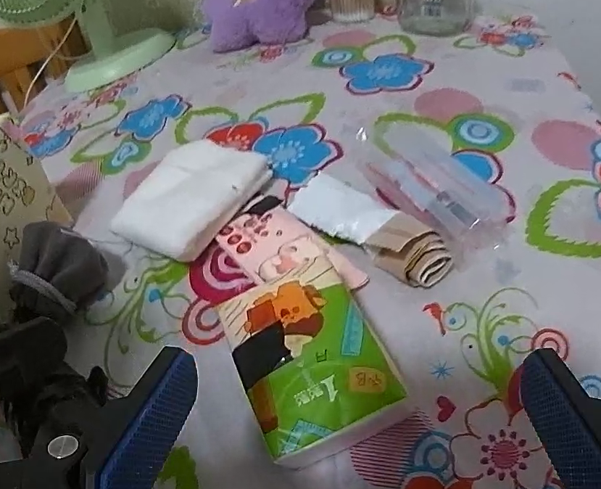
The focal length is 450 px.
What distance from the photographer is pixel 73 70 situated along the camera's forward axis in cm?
55.7

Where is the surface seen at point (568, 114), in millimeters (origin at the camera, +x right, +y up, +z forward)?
(200, 98, 283)

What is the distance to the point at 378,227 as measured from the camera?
0.212 meters

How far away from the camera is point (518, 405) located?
15.1 cm

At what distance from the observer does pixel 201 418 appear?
177 millimetres

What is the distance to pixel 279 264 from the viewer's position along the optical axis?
220mm

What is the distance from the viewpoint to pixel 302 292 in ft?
0.572

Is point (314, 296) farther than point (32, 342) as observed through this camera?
Yes

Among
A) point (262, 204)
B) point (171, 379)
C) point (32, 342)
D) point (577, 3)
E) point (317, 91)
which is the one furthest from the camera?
point (577, 3)

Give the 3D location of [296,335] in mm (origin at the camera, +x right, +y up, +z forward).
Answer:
(-2, -33, 163)

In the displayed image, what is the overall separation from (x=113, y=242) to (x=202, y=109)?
0.550 feet

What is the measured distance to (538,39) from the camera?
38.8 centimetres

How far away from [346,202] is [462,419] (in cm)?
12.4

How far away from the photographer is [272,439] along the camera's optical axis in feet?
0.470

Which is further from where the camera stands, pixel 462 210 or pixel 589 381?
pixel 462 210

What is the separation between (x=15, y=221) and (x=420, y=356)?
0.248 meters

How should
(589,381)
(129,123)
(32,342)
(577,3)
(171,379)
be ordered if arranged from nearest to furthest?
1. (171,379)
2. (32,342)
3. (589,381)
4. (129,123)
5. (577,3)

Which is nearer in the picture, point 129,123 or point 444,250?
point 444,250

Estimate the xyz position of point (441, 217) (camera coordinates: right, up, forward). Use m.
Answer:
(0.067, 0.013, 0.205)

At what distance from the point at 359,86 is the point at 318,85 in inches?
1.53

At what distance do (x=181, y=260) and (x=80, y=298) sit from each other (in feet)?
0.228

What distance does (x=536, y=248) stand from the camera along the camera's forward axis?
20.4cm
